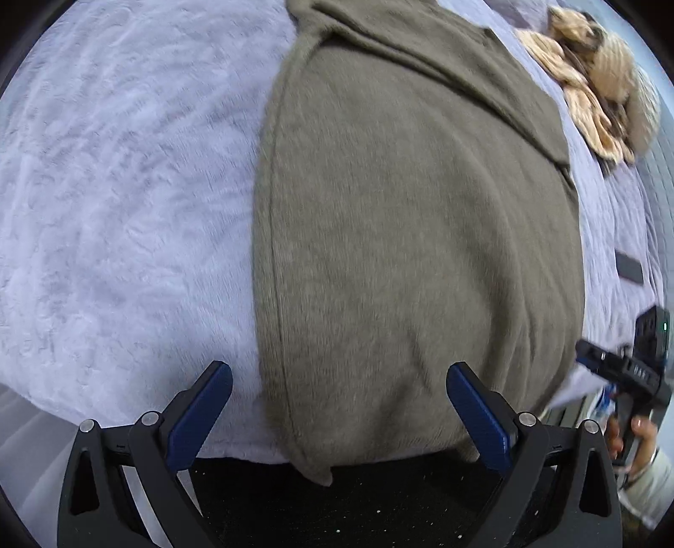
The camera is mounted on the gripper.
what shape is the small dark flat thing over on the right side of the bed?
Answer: roughly rectangular
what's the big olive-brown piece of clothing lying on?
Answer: it's lying on a pale lavender-grey blanket.
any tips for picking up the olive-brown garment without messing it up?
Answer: grip it gently by an edge and lift slowly so the soft fabric doesn't stretch or bunch up.
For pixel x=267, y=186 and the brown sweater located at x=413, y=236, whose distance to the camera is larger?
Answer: The brown sweater located at x=413, y=236
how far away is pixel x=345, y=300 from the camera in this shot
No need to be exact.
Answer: 14 centimetres
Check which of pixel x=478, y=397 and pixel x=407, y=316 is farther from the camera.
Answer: Pixel x=407, y=316
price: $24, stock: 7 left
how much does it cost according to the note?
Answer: it costs $24.
